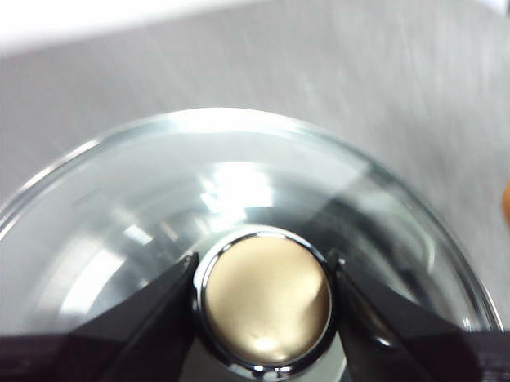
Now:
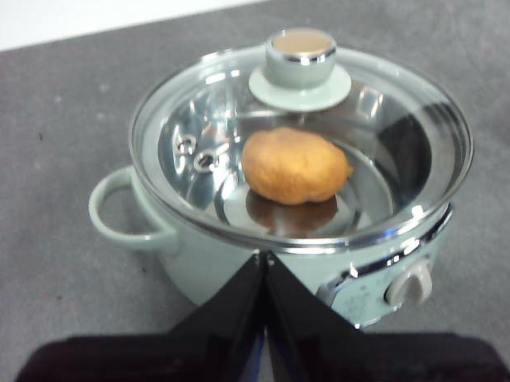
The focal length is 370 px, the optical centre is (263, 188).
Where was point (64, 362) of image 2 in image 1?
on the gripper
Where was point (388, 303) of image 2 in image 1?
out of view
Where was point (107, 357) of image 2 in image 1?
on the gripper
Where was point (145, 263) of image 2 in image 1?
out of view
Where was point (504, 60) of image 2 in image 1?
[461, 123]
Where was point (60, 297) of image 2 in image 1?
out of view
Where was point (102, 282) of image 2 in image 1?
out of view
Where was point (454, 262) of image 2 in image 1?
out of view
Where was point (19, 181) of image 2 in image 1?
out of view
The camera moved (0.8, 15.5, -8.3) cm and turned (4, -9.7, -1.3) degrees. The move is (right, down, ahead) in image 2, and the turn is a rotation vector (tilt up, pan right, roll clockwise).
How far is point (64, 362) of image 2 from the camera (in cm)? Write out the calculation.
In image 1: it moves with the camera, so can't triangulate
Depth by eye ≈ 5.3 cm
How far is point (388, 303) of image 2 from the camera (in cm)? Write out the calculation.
In image 1: out of view, so can't triangulate
Depth by eye ≈ 23.7 cm
